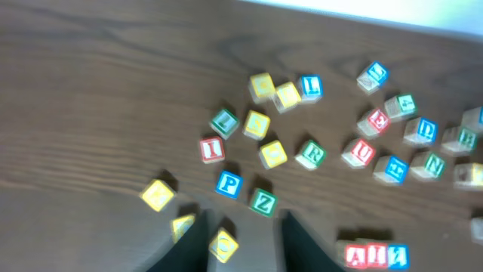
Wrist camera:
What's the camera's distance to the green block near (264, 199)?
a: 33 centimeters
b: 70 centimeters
a
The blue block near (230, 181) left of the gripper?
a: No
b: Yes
b
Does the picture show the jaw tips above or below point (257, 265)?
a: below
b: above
b
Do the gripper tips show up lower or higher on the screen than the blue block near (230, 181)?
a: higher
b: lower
b
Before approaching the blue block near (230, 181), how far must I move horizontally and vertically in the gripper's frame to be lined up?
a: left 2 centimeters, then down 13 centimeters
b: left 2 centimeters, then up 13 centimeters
a
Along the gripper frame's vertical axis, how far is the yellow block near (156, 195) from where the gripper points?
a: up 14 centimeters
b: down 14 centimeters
b
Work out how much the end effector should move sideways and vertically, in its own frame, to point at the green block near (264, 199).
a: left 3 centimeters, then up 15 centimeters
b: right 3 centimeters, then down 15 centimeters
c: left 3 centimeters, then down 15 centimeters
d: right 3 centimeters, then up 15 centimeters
b
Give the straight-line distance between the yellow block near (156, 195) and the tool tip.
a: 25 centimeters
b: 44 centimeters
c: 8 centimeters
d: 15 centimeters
a
